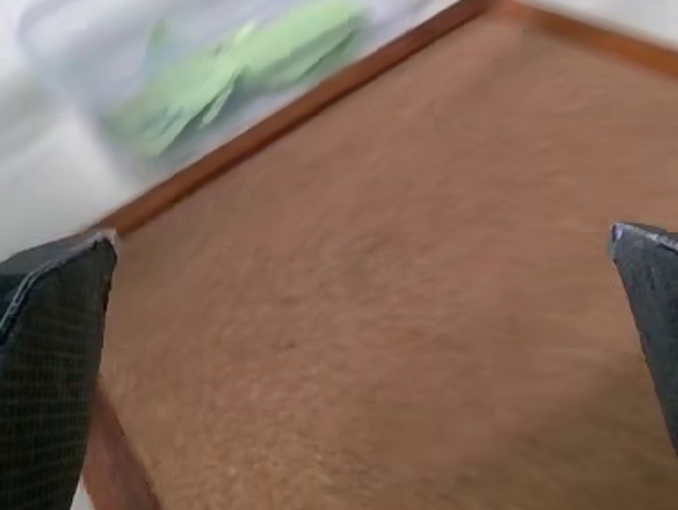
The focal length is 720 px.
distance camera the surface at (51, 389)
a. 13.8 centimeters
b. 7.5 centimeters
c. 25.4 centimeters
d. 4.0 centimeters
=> b
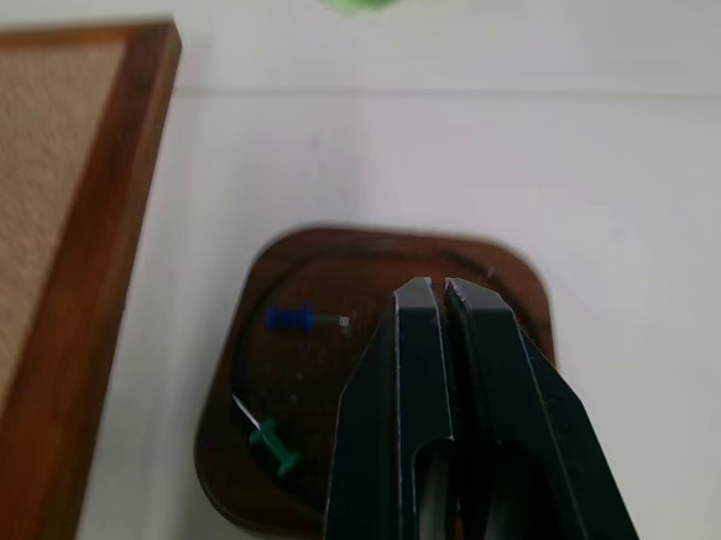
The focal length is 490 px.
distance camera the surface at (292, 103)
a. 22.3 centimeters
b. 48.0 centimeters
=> a
